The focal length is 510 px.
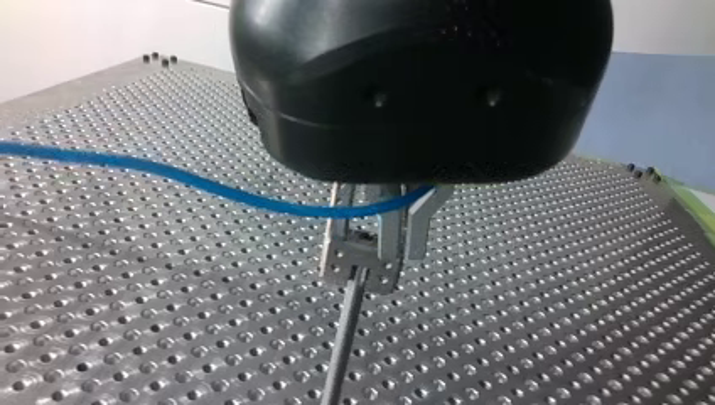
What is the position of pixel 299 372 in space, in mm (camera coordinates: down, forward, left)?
(89, 298, 37)

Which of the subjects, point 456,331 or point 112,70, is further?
point 112,70

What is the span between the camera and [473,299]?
1.303 feet

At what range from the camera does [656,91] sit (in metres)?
1.005

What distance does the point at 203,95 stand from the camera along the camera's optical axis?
698 millimetres

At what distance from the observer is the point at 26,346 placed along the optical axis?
10.82 inches

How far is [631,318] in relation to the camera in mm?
418

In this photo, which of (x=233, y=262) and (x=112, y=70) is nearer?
(x=233, y=262)

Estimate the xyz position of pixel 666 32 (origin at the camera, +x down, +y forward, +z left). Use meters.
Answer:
(-0.376, 1.040, -0.616)

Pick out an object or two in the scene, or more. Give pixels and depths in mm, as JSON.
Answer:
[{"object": "post", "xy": [344, 346], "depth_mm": 223}, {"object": "clip", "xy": [360, 264], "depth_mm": 198}]

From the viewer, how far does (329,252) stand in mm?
195

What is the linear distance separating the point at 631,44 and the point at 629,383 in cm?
91.2

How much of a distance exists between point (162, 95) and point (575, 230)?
53.0 cm

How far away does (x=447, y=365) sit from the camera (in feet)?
1.073

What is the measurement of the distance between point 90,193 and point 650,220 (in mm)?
601

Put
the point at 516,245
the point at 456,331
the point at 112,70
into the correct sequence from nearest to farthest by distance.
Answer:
the point at 456,331, the point at 516,245, the point at 112,70

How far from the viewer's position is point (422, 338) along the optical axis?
0.345 m

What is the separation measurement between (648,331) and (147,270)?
1.250 ft
